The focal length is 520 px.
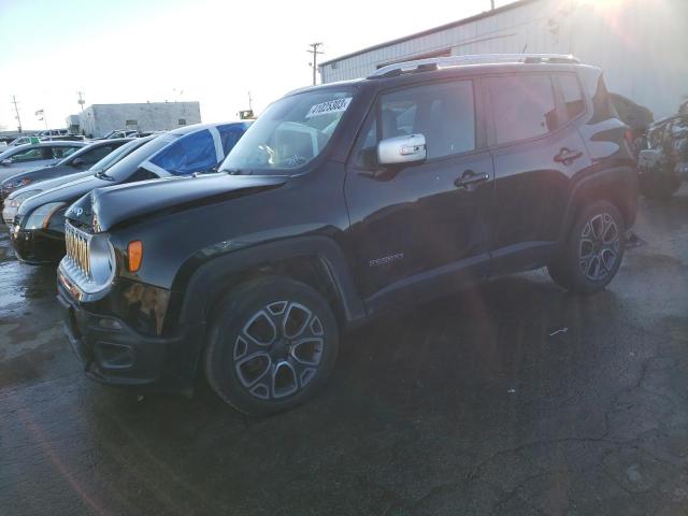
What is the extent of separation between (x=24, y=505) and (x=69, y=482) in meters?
0.20

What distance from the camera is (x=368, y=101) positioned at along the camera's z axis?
333 cm

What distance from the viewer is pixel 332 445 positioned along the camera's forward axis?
276cm

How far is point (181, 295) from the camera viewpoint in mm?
2637

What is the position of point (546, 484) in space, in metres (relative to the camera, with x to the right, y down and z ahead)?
(0.92, 1.02, 2.34)

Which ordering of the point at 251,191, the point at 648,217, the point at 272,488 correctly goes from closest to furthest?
the point at 272,488 < the point at 251,191 < the point at 648,217

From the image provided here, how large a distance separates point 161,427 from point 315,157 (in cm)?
186

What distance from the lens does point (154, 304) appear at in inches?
103

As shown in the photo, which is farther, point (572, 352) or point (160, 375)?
point (572, 352)

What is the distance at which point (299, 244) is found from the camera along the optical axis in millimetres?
2922

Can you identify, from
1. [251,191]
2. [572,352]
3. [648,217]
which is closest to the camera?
[251,191]

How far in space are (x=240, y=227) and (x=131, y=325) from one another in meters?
0.74

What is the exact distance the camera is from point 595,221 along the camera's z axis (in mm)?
4512

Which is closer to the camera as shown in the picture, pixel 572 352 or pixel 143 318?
pixel 143 318

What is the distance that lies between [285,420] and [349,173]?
1.53m

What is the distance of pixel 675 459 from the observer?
2.45 metres

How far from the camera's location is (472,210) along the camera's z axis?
3.60 m

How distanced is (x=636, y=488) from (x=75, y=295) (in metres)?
3.02

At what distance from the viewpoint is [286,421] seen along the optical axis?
118 inches

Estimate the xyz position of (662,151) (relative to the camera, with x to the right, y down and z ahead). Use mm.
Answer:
(5171, -1735, 8383)

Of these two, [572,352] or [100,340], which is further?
[572,352]

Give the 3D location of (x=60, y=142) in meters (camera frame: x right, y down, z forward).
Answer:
(-7.10, -2.90, 12.95)

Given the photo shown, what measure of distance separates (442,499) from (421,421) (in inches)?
24.3
